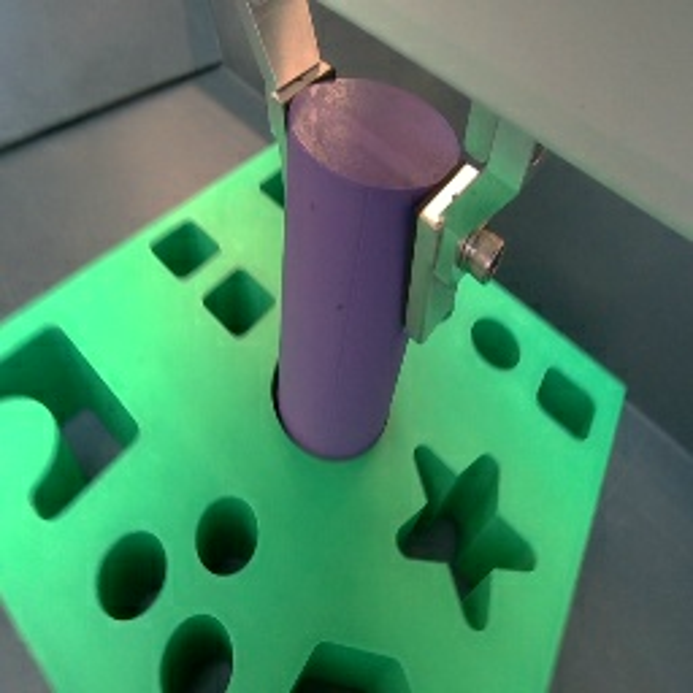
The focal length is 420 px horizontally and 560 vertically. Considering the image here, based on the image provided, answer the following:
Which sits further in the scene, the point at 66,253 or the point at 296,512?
the point at 66,253

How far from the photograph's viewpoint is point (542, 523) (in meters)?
0.17

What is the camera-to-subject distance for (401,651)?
0.14m

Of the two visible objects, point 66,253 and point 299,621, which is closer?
point 299,621

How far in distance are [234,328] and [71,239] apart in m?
0.13

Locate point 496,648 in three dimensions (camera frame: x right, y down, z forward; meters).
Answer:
(0.055, 0.079, 0.145)

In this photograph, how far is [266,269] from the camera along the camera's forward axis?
21.8 centimetres

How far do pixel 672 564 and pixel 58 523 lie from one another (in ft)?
0.96

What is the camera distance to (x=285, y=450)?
0.556ft

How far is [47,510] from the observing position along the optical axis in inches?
6.09

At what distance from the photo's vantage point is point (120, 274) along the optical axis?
200 mm

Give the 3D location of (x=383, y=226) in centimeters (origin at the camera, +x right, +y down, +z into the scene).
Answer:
(1.2, -2.4, 11.2)

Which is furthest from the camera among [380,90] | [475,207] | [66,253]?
[66,253]

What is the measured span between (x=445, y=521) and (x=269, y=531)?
0.332 ft

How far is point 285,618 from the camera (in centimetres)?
14.0

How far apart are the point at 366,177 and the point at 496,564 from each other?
143mm

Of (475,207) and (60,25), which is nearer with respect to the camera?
(475,207)

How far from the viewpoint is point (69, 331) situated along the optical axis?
18.0 cm

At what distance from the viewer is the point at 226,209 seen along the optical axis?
0.771ft

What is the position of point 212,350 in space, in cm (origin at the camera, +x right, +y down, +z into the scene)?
(-5.6, 0.1, 18.7)

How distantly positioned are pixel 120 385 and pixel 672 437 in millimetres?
321

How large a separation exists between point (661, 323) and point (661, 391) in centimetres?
3.5

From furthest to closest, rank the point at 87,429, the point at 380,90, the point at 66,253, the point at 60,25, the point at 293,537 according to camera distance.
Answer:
the point at 60,25, the point at 66,253, the point at 87,429, the point at 293,537, the point at 380,90
